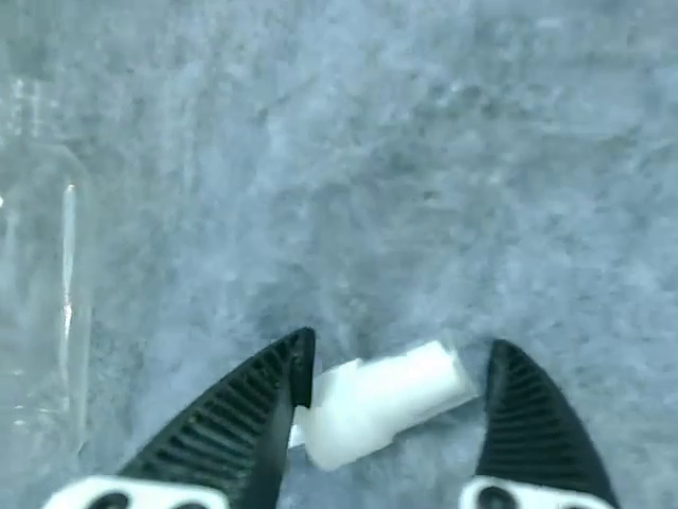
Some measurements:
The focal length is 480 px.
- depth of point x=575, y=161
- 12.0 centimetres
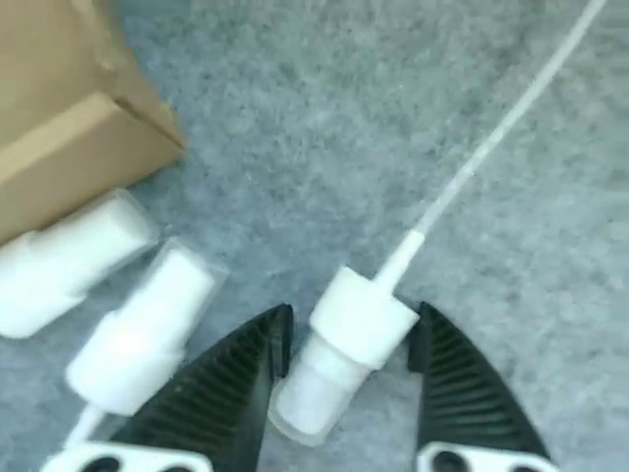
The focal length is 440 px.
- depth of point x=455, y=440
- 8.1 centimetres
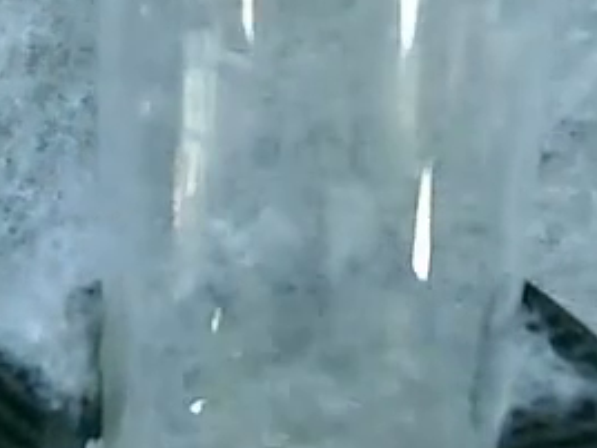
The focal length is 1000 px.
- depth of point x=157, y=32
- 11.7 centimetres
